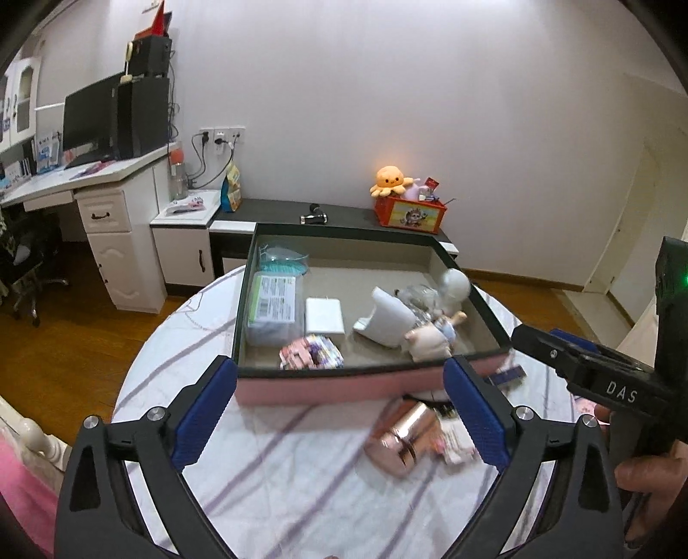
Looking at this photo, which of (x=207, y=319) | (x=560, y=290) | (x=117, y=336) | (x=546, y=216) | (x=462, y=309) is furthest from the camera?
(x=560, y=290)

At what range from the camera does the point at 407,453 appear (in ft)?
0.534

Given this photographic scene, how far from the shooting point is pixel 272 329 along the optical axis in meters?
0.246

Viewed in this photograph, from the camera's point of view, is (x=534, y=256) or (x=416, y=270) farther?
(x=534, y=256)

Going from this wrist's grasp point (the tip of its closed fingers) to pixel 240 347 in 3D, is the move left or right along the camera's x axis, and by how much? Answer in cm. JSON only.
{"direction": "left", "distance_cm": 8.1}

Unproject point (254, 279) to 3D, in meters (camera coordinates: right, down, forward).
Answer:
(-0.095, -0.004, 0.292)

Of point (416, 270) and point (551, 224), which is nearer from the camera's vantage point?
point (416, 270)

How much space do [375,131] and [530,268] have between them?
1753 millimetres

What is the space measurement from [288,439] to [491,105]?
1.715 m

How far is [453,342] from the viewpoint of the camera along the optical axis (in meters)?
0.307

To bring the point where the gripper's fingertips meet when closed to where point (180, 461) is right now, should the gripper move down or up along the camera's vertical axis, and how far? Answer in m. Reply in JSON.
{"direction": "down", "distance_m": 0.018}

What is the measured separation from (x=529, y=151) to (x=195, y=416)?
6.454ft

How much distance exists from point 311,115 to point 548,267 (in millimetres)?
2314

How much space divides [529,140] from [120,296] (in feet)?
8.345

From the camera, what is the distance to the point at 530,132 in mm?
1153

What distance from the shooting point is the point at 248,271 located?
0.278 m

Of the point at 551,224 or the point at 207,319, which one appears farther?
the point at 551,224

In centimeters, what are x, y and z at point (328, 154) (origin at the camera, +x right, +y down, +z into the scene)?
(-4.5, -65.8, 124.3)

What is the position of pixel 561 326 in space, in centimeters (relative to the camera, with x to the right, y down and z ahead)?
(179.0, 34.8, 153.8)

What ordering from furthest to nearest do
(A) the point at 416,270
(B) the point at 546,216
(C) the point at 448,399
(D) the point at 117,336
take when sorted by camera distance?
(B) the point at 546,216 > (D) the point at 117,336 > (A) the point at 416,270 > (C) the point at 448,399

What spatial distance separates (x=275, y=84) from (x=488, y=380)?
1.373 metres

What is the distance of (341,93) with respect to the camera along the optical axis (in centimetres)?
104.9

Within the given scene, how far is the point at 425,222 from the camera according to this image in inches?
50.67

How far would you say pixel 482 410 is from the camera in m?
0.073

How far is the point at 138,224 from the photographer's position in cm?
86.7

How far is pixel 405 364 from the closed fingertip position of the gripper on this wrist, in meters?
0.098

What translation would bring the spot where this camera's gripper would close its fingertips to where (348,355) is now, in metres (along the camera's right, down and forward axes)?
(0.011, 0.041, 0.139)
